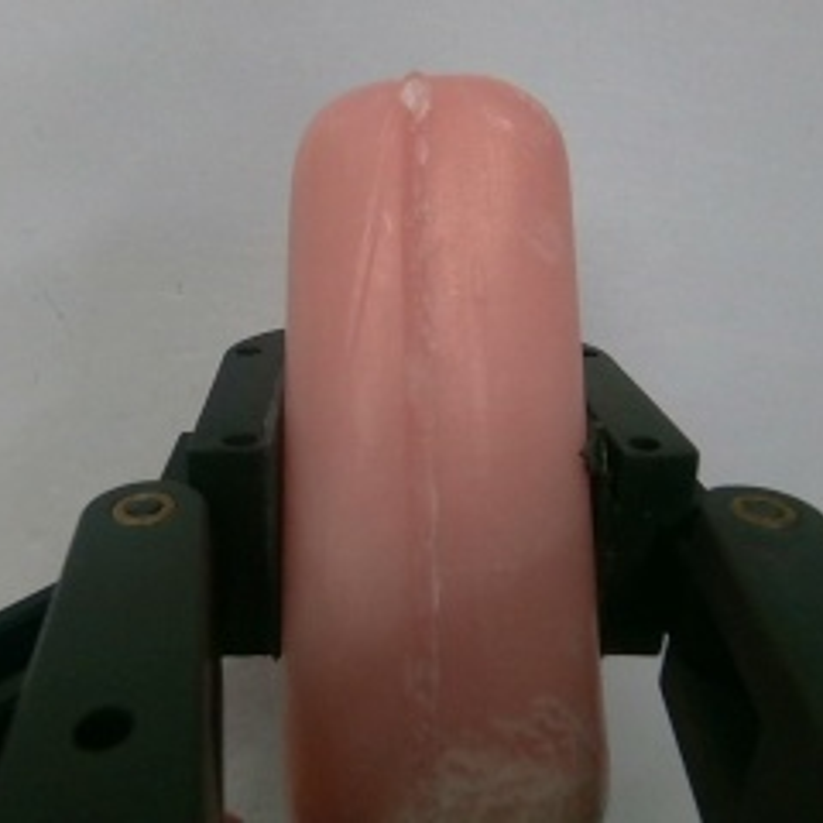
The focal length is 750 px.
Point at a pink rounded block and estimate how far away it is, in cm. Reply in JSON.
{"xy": [440, 660], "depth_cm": 7.3}
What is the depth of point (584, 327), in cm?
12.8
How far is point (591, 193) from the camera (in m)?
0.133
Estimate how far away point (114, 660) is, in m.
0.057
